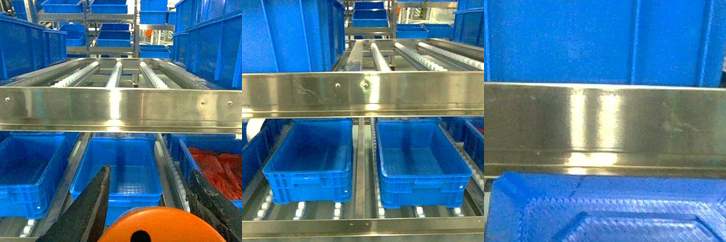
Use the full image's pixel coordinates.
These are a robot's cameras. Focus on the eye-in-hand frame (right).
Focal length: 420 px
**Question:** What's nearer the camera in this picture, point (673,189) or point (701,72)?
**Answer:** point (673,189)

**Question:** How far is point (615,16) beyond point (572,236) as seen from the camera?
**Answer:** 0.317 metres

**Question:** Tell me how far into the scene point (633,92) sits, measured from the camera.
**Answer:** 0.337 metres

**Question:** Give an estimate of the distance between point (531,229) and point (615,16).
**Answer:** 0.335 metres

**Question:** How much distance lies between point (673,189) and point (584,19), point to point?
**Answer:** 0.325 metres

